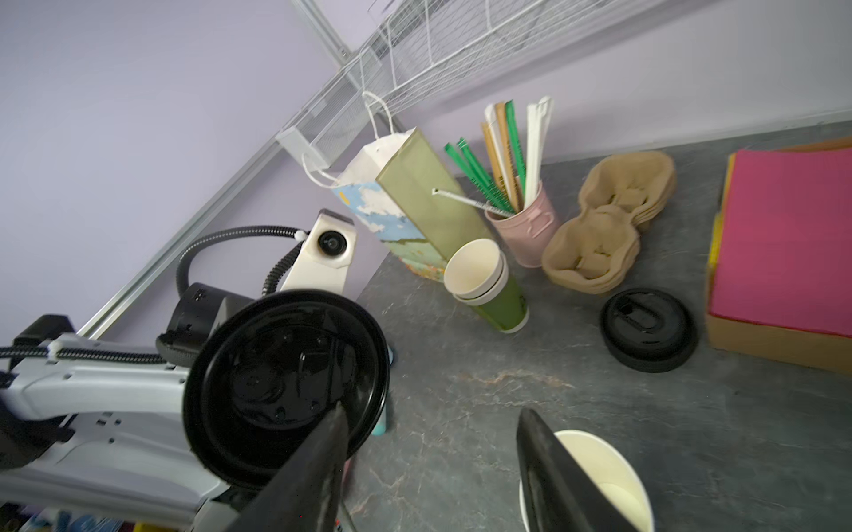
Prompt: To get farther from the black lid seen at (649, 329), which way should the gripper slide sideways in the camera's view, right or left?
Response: left

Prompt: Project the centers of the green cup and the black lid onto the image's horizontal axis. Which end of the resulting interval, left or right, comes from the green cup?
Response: left

